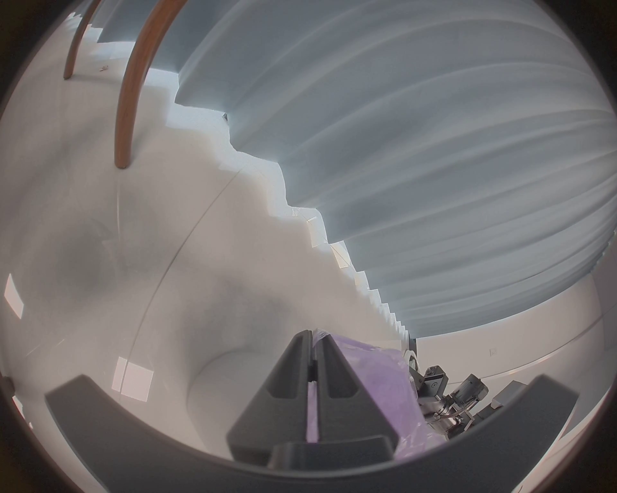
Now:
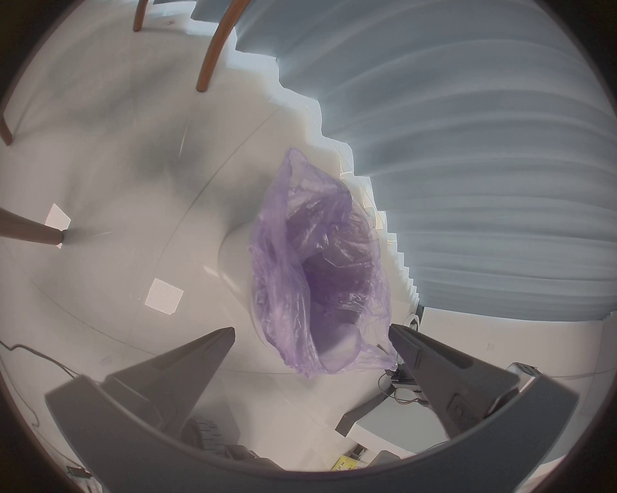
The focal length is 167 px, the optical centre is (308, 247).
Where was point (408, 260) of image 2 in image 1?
[394, 307]
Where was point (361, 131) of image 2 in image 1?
[330, 193]
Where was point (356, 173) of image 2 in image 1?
[329, 241]
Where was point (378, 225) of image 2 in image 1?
[358, 285]
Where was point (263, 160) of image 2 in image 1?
[219, 259]
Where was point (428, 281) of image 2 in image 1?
[417, 318]
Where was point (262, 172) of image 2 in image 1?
[219, 276]
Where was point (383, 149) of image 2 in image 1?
[357, 210]
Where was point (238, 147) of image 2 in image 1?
[180, 248]
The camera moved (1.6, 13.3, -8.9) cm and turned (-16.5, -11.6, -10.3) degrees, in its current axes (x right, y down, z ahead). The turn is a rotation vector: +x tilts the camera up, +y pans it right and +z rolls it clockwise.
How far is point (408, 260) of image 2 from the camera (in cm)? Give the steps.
Same point in image 1: (394, 307)
Lens distortion: too large to triangulate
Depth ~ 102.1 cm
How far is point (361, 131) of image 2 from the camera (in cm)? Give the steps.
Same point in image 1: (330, 193)
Lens distortion: too large to triangulate
Depth ~ 49.3 cm
